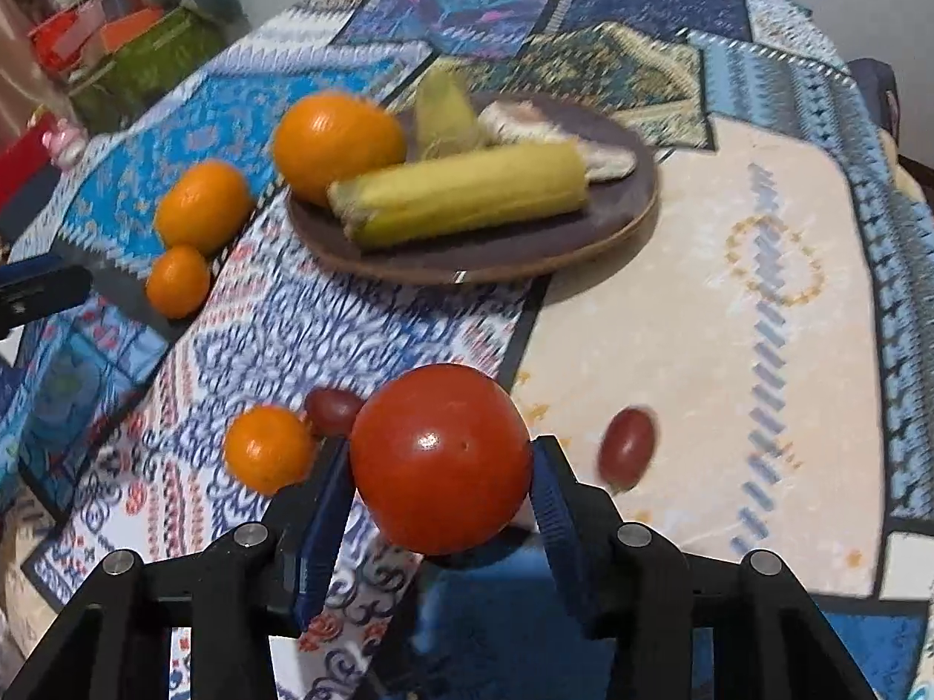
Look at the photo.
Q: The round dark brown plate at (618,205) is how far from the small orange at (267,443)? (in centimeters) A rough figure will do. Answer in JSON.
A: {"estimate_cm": 17}
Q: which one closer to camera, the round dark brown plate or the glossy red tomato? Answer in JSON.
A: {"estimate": "glossy red tomato"}
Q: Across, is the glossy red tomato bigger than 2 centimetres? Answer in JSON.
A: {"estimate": true}
